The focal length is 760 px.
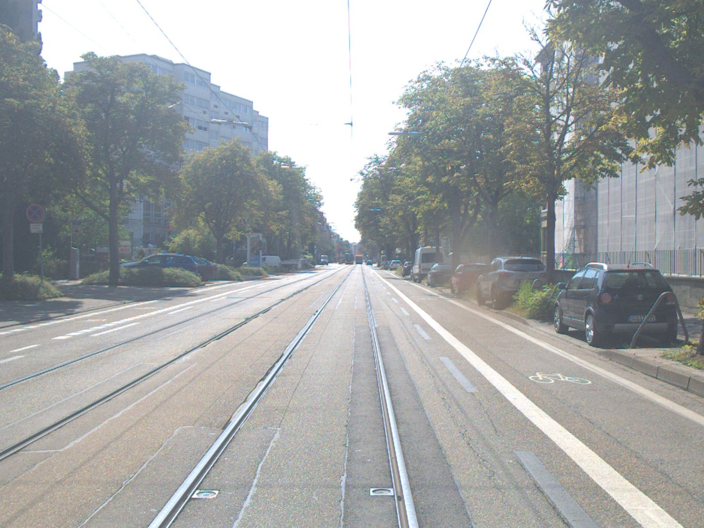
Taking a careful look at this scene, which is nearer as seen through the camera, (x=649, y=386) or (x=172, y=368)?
(x=649, y=386)

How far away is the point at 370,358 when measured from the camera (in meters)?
11.6

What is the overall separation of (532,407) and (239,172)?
5740 cm

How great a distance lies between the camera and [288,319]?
61.2 ft

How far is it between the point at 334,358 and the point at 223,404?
149 inches

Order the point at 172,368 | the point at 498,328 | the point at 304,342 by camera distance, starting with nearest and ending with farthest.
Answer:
the point at 172,368 → the point at 304,342 → the point at 498,328

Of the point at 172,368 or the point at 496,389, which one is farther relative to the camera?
the point at 172,368

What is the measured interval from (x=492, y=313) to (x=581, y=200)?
121 ft

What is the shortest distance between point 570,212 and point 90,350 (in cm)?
4890

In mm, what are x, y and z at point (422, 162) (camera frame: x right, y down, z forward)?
(4114, -5671, 44201)

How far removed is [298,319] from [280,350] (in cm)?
601

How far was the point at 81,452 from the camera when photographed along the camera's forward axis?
5.99 metres

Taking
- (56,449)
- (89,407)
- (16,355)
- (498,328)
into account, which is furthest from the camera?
(498,328)

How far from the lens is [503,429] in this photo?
6776 millimetres

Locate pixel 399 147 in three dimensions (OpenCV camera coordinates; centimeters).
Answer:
(245, -562, 3837)

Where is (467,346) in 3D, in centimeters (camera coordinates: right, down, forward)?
(202, 138, 1324)

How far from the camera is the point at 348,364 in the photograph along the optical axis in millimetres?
11074

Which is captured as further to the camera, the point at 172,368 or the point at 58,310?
the point at 58,310

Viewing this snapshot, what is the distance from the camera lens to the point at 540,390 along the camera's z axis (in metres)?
9.03

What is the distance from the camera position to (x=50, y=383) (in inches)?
368

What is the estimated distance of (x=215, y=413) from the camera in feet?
25.2

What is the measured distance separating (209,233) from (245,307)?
4235cm

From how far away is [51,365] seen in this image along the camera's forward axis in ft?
35.5
